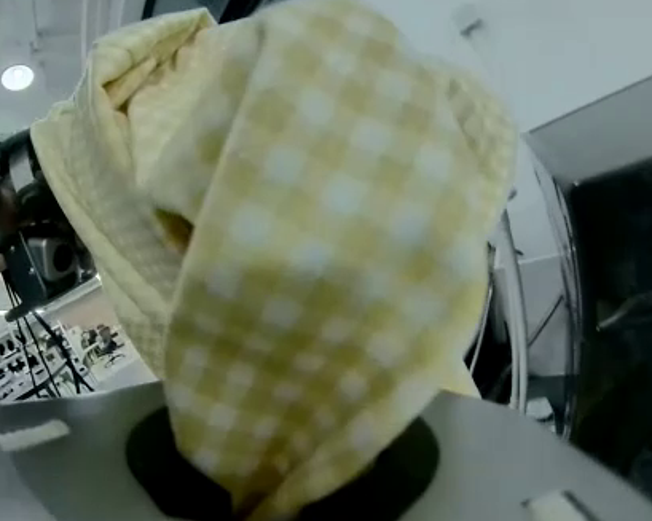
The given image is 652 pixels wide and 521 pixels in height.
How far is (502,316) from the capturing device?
2.917 ft

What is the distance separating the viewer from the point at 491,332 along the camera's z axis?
84.4cm

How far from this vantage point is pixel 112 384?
8.688ft

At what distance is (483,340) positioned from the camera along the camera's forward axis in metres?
0.796
